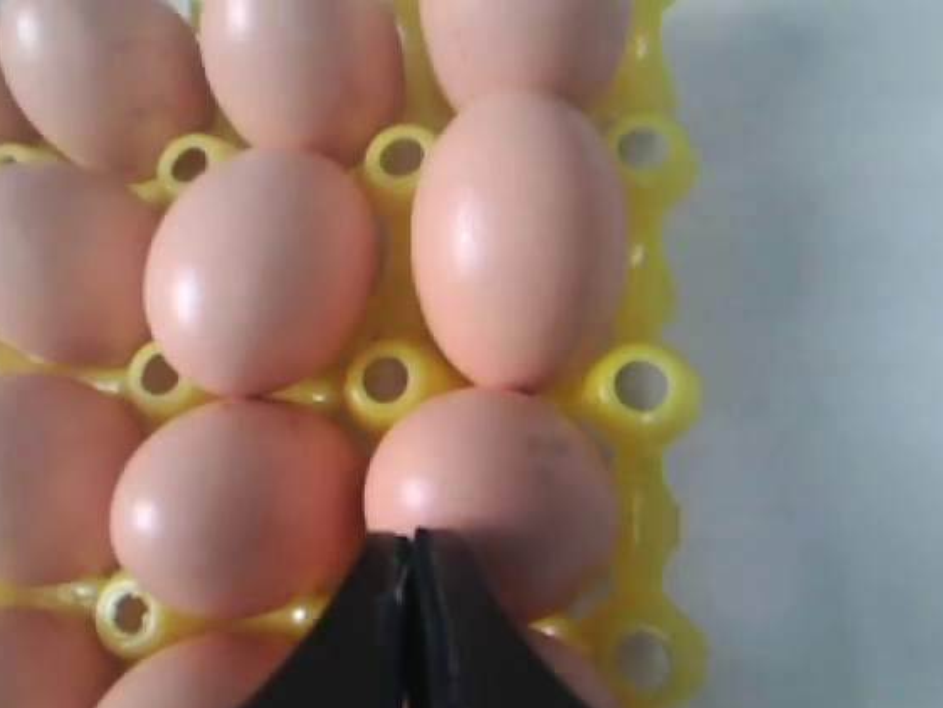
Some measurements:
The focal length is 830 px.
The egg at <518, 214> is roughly 37 millimeters across.
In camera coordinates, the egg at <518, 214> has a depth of 136 millimeters.
